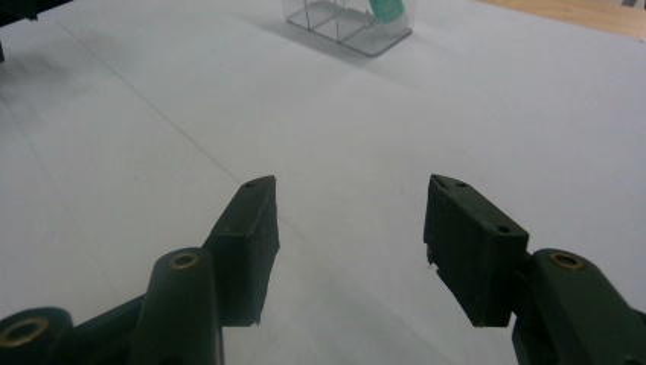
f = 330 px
20 inches — is the point at 171,160 closer than that to the camera?
yes
Determine whether the point at 450,247 is positioned at a distance of less than 2 inches from the camera.
no
Who's closer to the camera, the point at 316,271 or the point at 57,215?
the point at 316,271
please estimate depth for the point at 526,175
A rough figure will do.
8 inches
Say how far the point at 316,271 is from the point at 450,247. A rough figure will do.
4 inches
Kindly provide the distance between the point at 526,175 and the point at 57,215. A rough figure will do.
12 inches
The point at 610,238 closer than 20 inches to the lens?
yes
